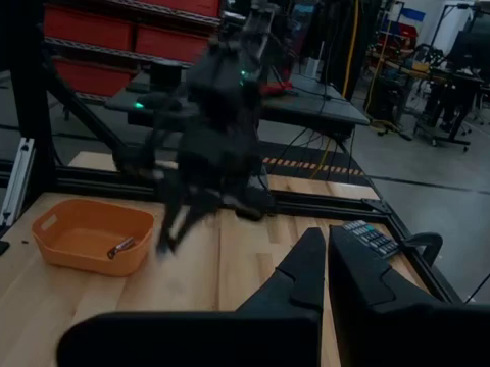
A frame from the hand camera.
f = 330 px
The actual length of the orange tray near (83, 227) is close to 16.5 centimeters.
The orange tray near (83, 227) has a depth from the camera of 54.4 centimeters.
